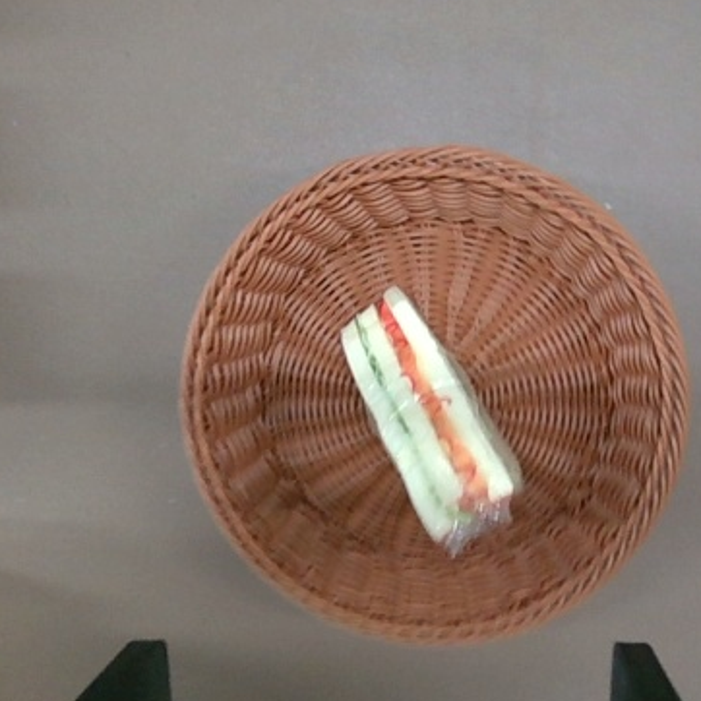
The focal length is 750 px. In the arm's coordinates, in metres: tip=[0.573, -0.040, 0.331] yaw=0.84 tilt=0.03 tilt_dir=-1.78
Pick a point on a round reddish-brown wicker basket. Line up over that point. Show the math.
Round reddish-brown wicker basket: at (521, 272)
Where the gripper would land: (437, 437)
Error right in the picture ≈ 0.048 m
Error up in the picture ≈ 0.082 m
Picture right, in the arm's axes = (cos(yaw), sin(yaw)) = (cos(0.84), sin(0.84)) = (0.667, 0.745)
Picture up, in the arm's axes = (-sin(yaw), cos(yaw)) = (-0.745, 0.667)
Move = error right × picture right + error up × picture up = 0.048 × (0.667, 0.745) + 0.082 × (-0.745, 0.667) = (-0.029, 0.090) m
Target = tip + move = (0.573, -0.040) + (-0.029, 0.090) = (0.544, 0.050) m
Length of the move = √((-0.029)² + 0.090²) = 0.095 m
Lined up to begin with (within 0.02 m)? 0.095 ≥ 0.02, so no
